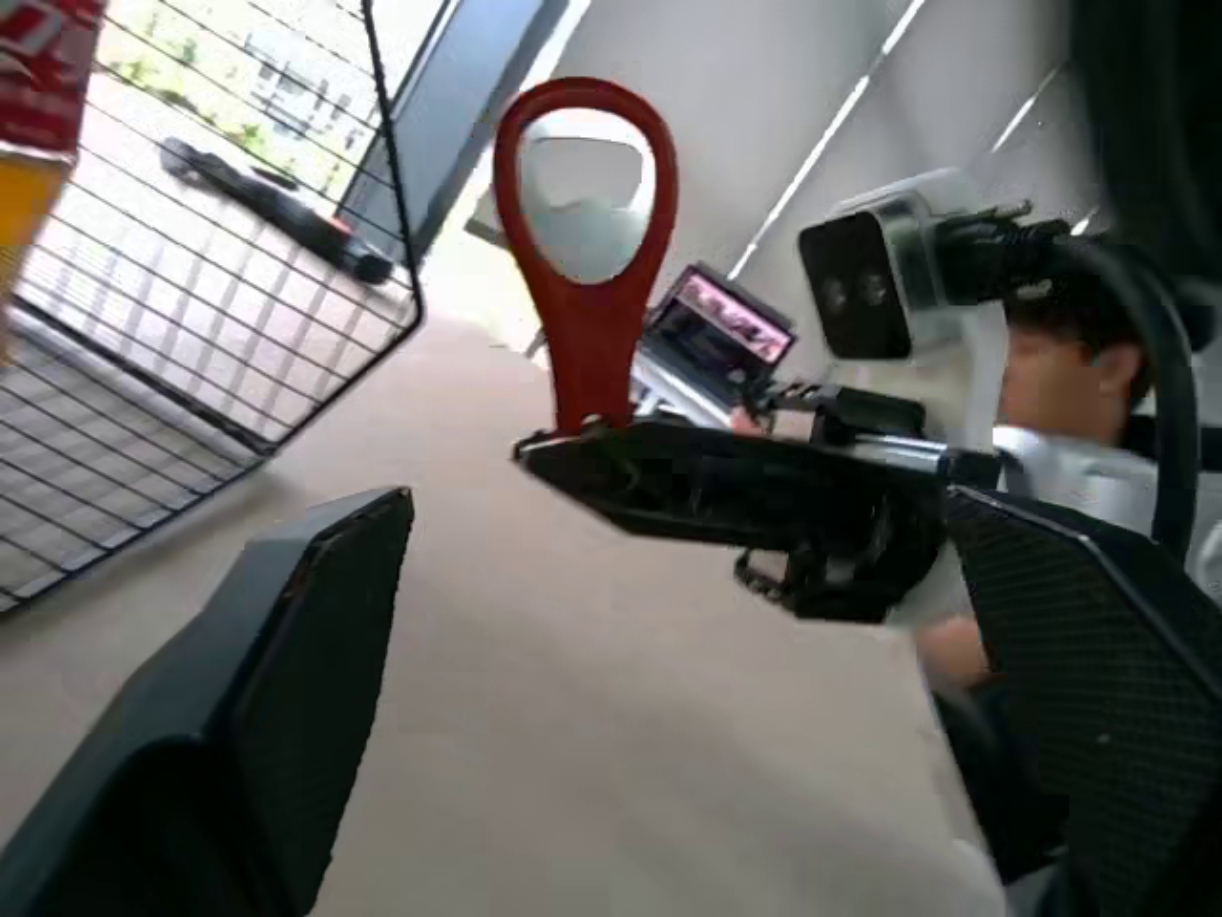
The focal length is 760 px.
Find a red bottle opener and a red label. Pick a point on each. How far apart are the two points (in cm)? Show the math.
Red bottle opener: at (592, 319), depth ≈ 16.8 cm
Red label: at (48, 37), depth ≈ 16.2 cm
Gap in the image plane ≈ 13.2 cm
Depth gap = 16.8 − 16.2 = 0.6 cm
Straight-line distance = √(gap in the image plane² + depth gap²) = √(13.2² + 0.6²) = 13.2 cm
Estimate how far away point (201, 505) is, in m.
0.224
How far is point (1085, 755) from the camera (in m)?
0.072
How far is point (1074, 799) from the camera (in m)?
0.075
